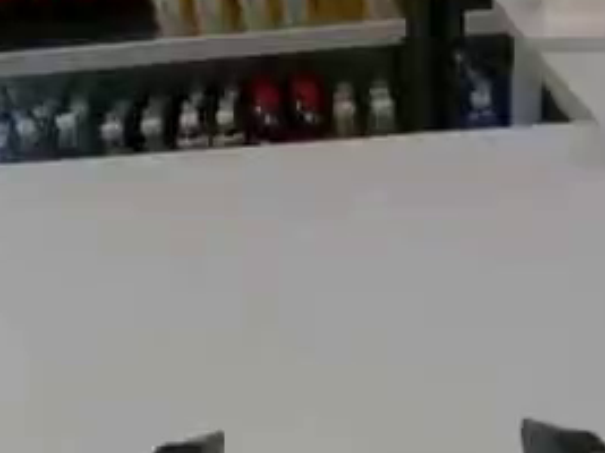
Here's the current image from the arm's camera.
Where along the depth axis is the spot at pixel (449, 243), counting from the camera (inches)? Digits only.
18.8
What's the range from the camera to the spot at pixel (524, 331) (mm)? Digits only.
384
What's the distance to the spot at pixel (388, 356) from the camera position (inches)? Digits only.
14.9
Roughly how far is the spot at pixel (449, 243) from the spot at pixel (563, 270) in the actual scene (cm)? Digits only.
7.5
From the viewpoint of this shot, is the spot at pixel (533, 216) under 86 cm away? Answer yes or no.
Yes.
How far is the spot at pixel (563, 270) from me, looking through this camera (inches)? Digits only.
17.1
